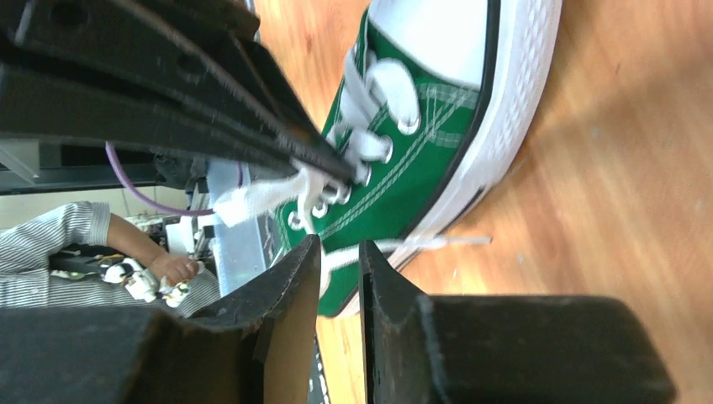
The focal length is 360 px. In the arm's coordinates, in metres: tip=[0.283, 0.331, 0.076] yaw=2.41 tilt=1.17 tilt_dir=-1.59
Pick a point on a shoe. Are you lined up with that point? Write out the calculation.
Shoe: pixel (449, 58)
Going straight down, the gripper lands at: (414, 232)
Gap right in the picture ≈ 0.036 m
Gap up in the picture ≈ 0.069 m
Picture right, in the arm's axes = (cos(yaw), sin(yaw)) = (cos(2.41), sin(2.41)) = (-0.744, 0.668)
Picture up, in the arm's axes = (-sin(yaw), cos(yaw)) = (-0.668, -0.744)
Move = gap right × picture right + gap up × picture up = 0.036 × (-0.744, 0.668) + 0.069 × (-0.668, -0.744) = (-0.073, -0.027) m
Target = tip + move = (0.283, 0.331) + (-0.073, -0.027) = (0.210, 0.304) m
Distance to move = √((-0.073)² + (-0.027)²) = 0.078 m
Lined up (within 0.02 m)? 0.078 ≥ 0.02, so no
